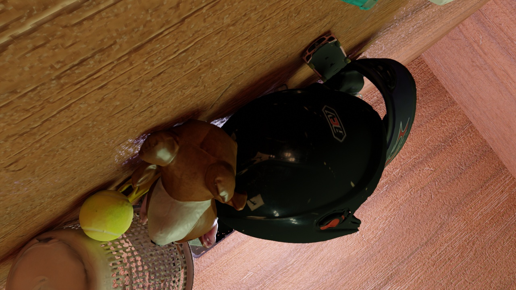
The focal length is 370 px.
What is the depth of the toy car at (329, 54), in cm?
54.3
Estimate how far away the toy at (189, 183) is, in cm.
46.9
